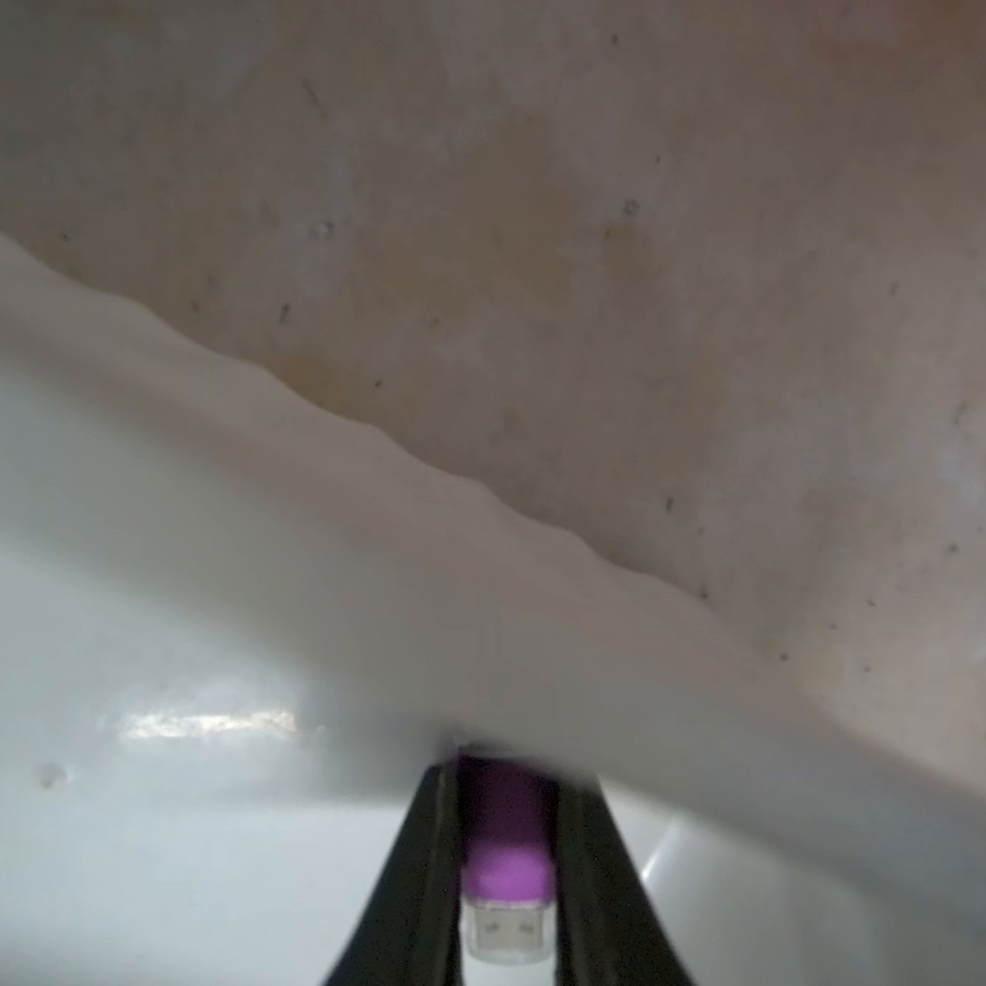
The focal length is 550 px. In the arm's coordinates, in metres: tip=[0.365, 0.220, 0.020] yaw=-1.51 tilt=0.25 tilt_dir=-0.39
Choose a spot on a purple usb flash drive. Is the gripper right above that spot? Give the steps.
Purple usb flash drive: pixel (504, 840)
Going straight down, the gripper lands at: (490, 801)
Gap right in the image ~ 0.000 m
Gap up in the image ~ 0.004 m
Image right, in the arm's axes = (cos(yaw), sin(yaw)) = (cos(-1.51), sin(-1.51)) = (0.061, -0.998)
Image up, in the arm's axes = (-sin(yaw), cos(yaw)) = (0.998, 0.061)
Move = gap right * image right + gap up * image up = 0.000 * (0.061, -0.998) + 0.004 * (0.998, 0.061) = (0.004, 0.000) m
New position = tip + move = (0.365, 0.220) + (0.004, 0.000) = (0.369, 0.220) m
Length of the move = sqrt(0.004**2 + 0.000**2) = 0.004 m
Lined up (within 0.02 m)? 0.004 < 0.02, so yes
